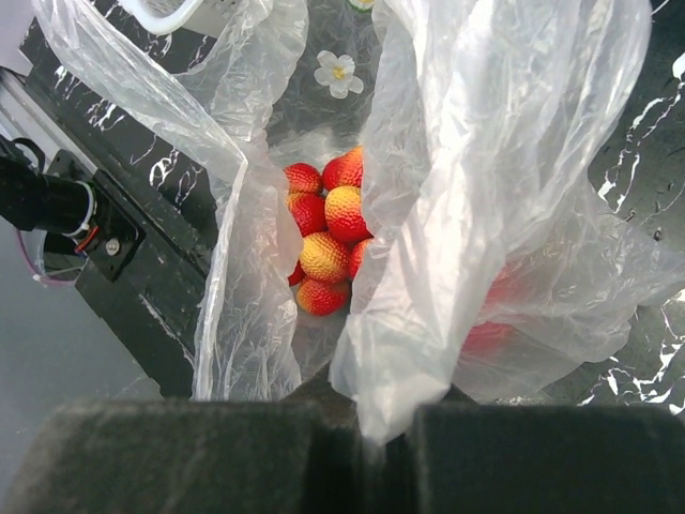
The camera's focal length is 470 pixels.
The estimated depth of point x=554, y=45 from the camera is 9.4 cm.
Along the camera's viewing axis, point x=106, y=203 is 56.0 cm out.
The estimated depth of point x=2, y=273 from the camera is 65.6 cm.
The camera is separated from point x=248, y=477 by 3.1 cm.
